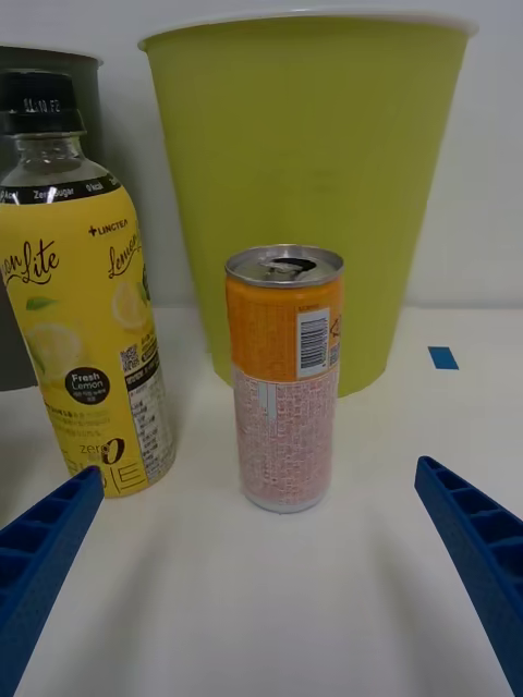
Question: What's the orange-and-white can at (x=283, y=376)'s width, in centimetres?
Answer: 4.9

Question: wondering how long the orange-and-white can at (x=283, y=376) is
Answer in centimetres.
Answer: 14.1

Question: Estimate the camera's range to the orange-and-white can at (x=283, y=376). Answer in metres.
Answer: 0.184

